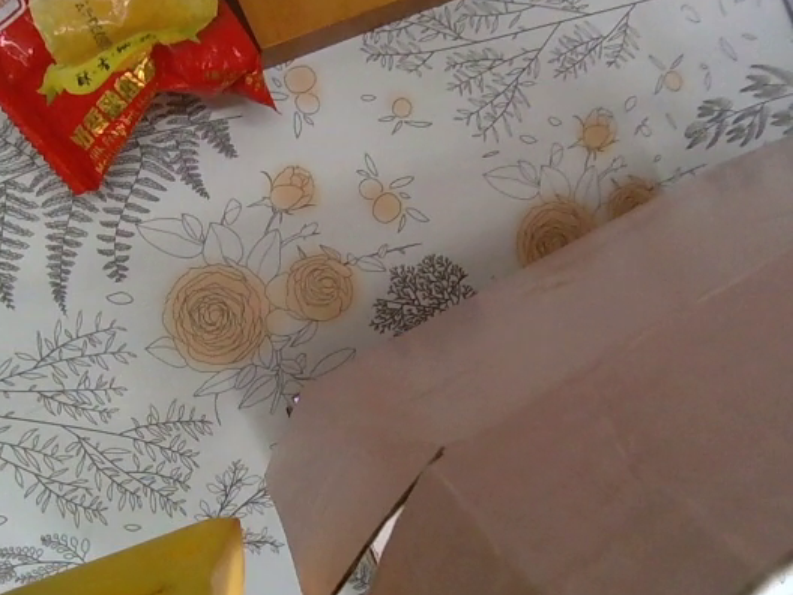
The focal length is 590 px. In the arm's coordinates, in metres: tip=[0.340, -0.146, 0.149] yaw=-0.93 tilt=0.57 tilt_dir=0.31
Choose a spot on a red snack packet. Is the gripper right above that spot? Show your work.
Red snack packet: at (87, 51)
Spot straight below the gripper: (256, 449)
Offset right in the image ≈ -0.059 m
Offset up in the image ≈ 0.134 m
Image right, in the arm's axes = (cos(yaw), sin(yaw)) = (cos(-0.93), sin(-0.93)) = (0.598, -0.802)
Image up, in the arm's axes = (-sin(yaw), cos(yaw)) = (0.802, 0.598)
Move = offset right · image right + offset up · image up = -0.059 · (0.598, -0.802) + 0.134 · (0.802, 0.598) = (0.072, 0.127) m
New position = tip + move = (0.340, -0.146) + (0.072, 0.127) = (0.412, -0.019) m
Length of the move = √(0.072² + 0.127²) = 0.146 m
Lined up (within 0.02 m)? 0.146 ≥ 0.02, so no
